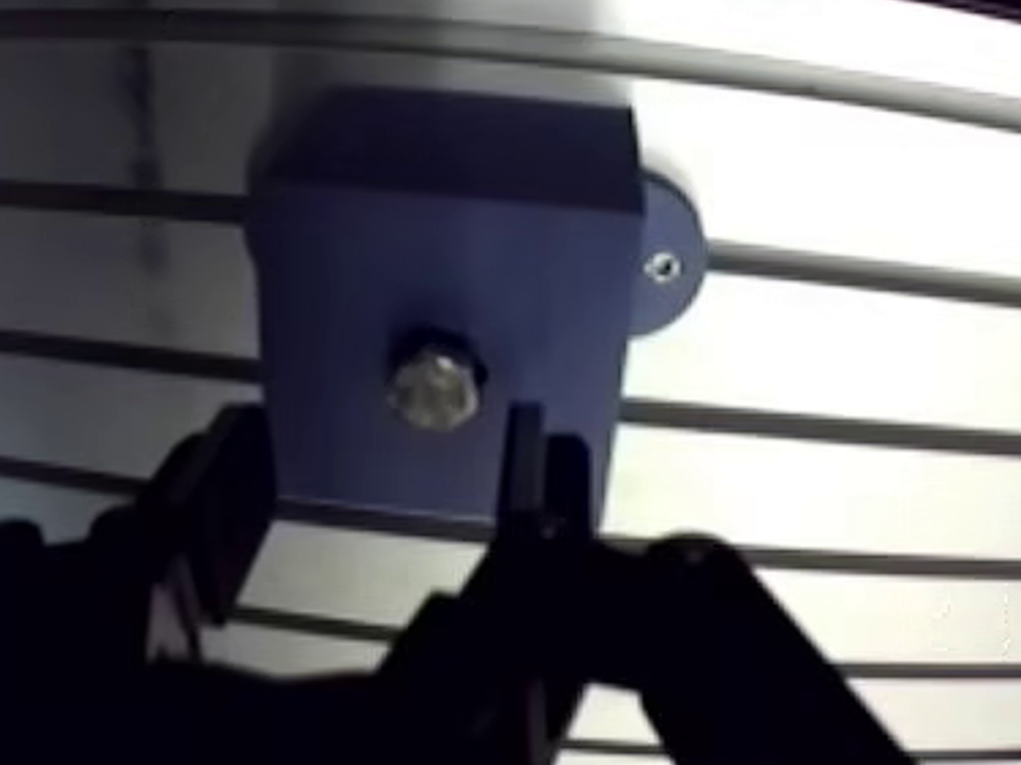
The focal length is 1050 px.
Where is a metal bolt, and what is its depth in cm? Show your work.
Position in the image: (434, 390)
Endpoints: (390, 387), (480, 387)
Size in the image = 480 - 390 = 90 px
Real size: about 1.8 cm
Distance from the camera = focal length * real size / size in the image = 1050 * 1.8 / 90 = 21.0 cm
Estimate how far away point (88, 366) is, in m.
0.293
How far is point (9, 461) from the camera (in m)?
0.317
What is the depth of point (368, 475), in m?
0.220
